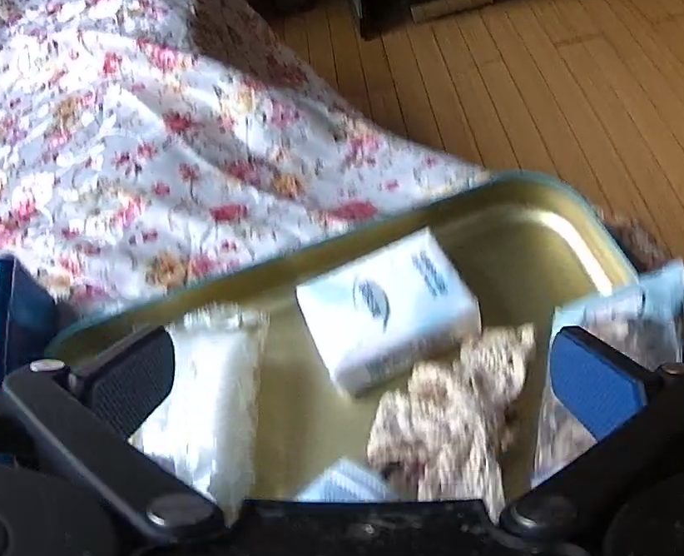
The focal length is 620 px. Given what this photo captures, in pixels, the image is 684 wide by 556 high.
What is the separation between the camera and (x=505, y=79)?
94.6 cm

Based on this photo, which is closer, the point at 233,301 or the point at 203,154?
the point at 233,301

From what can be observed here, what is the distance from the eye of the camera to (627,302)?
23.8 cm

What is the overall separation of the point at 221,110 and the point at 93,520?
451 mm

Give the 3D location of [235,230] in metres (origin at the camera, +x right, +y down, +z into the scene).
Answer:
(-0.066, -0.029, 0.383)

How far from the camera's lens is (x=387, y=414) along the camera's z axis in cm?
26.3

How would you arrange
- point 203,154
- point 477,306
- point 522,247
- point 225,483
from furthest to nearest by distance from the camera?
point 203,154 → point 522,247 → point 477,306 → point 225,483

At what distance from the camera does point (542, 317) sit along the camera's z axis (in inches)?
11.83

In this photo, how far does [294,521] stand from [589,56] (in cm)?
103.4

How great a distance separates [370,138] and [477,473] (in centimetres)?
29.5

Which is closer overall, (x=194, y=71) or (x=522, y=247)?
(x=522, y=247)

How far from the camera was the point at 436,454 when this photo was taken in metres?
0.249

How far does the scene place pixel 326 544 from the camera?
5.8 cm

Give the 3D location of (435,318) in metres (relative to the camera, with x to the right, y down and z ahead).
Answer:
(0.043, 0.019, 0.285)

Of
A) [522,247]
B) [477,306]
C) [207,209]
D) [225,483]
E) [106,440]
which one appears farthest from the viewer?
[207,209]

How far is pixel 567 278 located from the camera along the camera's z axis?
1.008ft

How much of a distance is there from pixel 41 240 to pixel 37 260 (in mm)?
17

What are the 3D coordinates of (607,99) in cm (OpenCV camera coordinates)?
(41.0, -26.6, 86.8)

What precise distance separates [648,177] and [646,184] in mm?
13

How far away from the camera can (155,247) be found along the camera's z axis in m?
0.386

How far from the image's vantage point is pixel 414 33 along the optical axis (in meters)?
1.074

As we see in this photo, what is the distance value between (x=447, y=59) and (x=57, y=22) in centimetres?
65.6

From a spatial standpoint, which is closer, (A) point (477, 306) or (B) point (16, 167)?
(A) point (477, 306)
